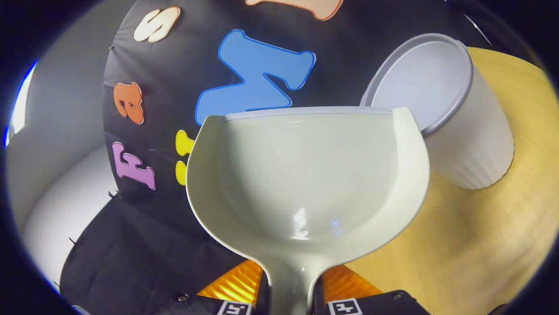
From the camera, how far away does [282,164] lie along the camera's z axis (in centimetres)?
17.5

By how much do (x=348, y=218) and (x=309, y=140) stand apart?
87mm

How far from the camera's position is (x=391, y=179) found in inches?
5.58

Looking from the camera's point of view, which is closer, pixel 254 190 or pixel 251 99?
pixel 254 190

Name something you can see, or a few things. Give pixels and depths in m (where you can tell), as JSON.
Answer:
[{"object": "bin", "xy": [460, 119]}, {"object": "dustpan", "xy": [306, 178], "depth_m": 0.166}]

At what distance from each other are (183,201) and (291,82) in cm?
80.1

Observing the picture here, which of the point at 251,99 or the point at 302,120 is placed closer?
the point at 302,120

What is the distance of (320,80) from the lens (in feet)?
1.898

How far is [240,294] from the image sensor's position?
0.261ft

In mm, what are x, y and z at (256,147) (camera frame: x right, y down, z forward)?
(-22, -11, 184)

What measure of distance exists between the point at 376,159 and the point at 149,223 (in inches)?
46.33

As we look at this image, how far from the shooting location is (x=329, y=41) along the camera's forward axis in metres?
0.496

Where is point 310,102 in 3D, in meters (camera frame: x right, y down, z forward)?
(0.105, -0.215, 0.628)

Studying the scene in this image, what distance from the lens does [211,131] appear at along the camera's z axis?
19.6cm

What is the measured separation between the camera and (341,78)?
56.4cm

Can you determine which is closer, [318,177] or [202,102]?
[318,177]

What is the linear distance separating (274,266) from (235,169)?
0.107m

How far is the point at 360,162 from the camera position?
0.517ft
